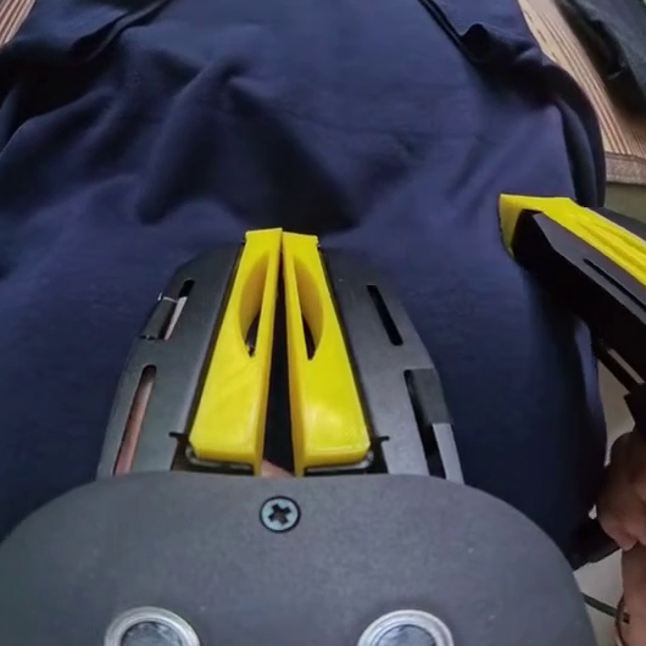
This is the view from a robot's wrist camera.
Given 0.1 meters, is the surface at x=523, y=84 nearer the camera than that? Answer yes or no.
No

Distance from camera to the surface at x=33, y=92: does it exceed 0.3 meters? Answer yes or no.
No

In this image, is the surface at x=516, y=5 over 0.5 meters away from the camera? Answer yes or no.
No

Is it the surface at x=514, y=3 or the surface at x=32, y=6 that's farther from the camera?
surface at x=514, y=3

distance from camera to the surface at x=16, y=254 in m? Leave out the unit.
0.134

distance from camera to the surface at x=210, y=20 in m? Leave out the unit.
0.181

